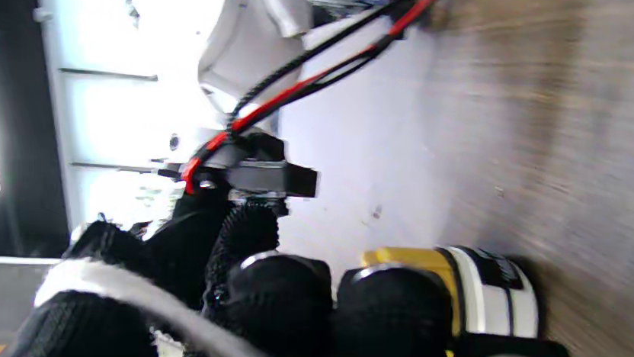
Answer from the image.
<question>Tell me the distance from the viewpoint to point <431, 326>. (Unit: mm)</question>
<answer>86</answer>
<question>Please tell me the depth of point <440, 166> as seen from the camera. (Unit: mm)</question>
<answer>278</answer>
<question>When you look at this photo, can you tell me which of the two, point <539, 286> or point <417, 109>, is positioned farther away from the camera that took it?</question>
<answer>point <417, 109></answer>
<question>How far away does point <571, 313> sit from the point where this was shot in mm?</question>
<answer>164</answer>
<question>Distance of point <629, 20> from camera < 70 mm? Yes or no?</question>
<answer>No</answer>
<question>What is the distance between the camera and point <593, 101> in mm?</question>
<answer>172</answer>
